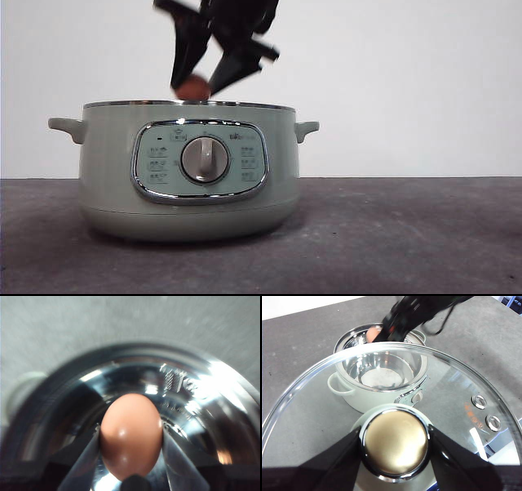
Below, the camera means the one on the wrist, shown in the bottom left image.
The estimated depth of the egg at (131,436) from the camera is 0.105 m.
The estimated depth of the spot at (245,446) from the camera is 0.150 m.
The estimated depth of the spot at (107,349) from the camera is 0.171 m.
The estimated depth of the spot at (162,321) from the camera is 0.350 m.
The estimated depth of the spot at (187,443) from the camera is 0.101 m.
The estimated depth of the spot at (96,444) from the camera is 0.110 m.
